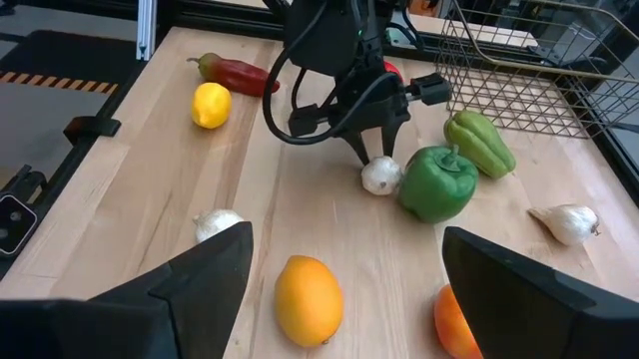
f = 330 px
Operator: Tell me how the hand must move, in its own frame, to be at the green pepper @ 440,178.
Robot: Right 4.3 inches, down 2.2 inches and forward 8.3 inches.
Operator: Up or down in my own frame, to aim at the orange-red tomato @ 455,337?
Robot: Down.
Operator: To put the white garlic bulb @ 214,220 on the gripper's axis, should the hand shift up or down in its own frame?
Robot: Down.
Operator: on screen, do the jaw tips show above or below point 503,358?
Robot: Above.
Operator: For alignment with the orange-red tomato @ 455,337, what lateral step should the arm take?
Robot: Right 3.9 inches.
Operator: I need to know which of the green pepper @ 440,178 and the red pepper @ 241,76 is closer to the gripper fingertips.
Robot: The green pepper.
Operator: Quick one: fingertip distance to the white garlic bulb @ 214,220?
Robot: About 8.9 inches.
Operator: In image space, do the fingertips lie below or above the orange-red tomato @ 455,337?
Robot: Above.
